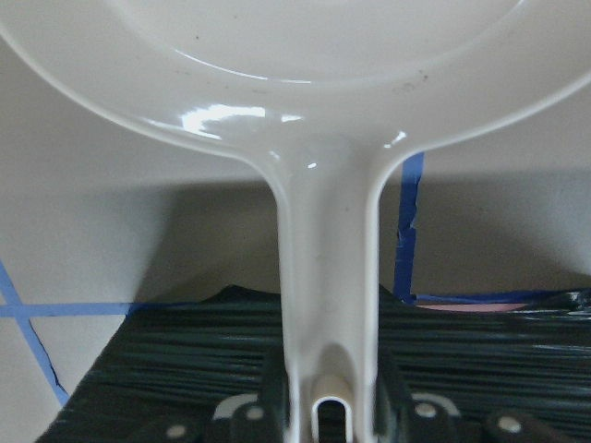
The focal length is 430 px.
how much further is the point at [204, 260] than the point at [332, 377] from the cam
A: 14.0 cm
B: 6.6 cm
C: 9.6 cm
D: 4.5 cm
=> C
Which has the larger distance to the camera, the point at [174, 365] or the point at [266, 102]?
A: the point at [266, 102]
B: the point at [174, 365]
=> B
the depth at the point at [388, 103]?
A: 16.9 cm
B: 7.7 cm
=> A
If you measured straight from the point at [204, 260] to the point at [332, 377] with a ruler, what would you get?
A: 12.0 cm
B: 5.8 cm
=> A
